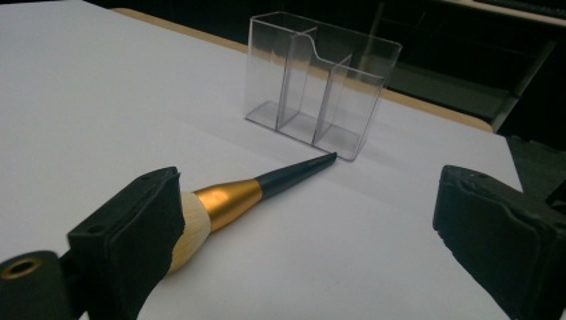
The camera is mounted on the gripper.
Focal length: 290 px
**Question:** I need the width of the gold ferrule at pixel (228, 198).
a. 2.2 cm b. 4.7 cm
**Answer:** a

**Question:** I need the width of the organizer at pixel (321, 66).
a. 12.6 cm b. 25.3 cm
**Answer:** a

